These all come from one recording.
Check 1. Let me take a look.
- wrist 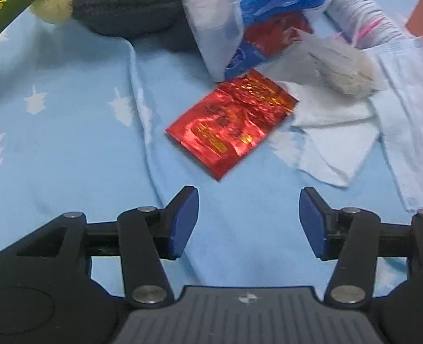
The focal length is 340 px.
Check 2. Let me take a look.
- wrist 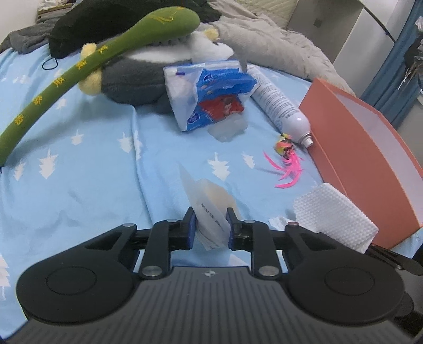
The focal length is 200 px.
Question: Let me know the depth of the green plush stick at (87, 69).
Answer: 20.0 centimetres

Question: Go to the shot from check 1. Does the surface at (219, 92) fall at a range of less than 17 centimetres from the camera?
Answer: No

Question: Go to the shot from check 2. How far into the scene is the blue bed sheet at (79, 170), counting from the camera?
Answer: 19.9 centimetres

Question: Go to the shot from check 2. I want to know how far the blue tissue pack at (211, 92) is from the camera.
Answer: 27.6 centimetres

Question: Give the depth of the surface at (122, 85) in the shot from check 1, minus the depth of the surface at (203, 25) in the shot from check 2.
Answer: -19.4 centimetres

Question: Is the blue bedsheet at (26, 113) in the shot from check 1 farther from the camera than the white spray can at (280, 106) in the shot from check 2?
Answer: No

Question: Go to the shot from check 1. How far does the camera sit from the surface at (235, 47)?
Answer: 25.3 centimetres

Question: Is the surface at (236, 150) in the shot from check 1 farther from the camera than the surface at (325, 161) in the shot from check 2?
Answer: No

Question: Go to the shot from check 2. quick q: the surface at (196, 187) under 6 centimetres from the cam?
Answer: No

